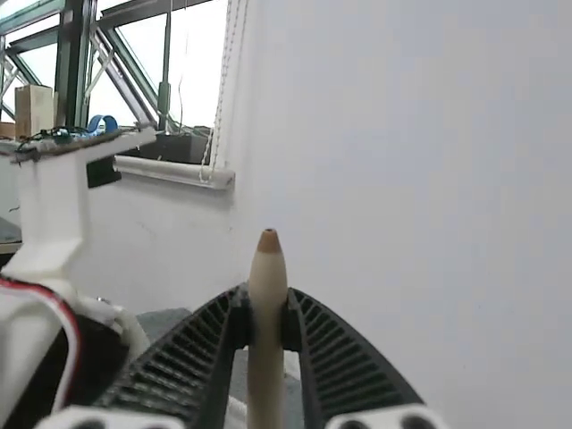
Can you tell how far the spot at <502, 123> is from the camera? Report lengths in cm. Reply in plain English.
The spot at <502, 123> has a depth from the camera of 38 centimetres.
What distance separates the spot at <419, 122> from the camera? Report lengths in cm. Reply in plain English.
The spot at <419, 122> is at a depth of 43 centimetres.
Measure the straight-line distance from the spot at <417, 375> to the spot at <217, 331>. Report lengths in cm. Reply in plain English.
In the real scene, the spot at <417, 375> and the spot at <217, 331> are separated by 42 centimetres, point to point.
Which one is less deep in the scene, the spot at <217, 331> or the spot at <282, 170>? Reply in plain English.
Checking the spot at <217, 331> against the spot at <282, 170>, the one with less depth is the spot at <217, 331>.
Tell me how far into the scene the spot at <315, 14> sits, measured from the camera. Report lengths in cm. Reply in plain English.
The range from the camera to the spot at <315, 14> is 50 centimetres.
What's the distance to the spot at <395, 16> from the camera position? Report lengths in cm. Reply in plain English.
The camera depth at the spot at <395, 16> is 44 centimetres.
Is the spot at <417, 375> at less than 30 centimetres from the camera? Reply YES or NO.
NO
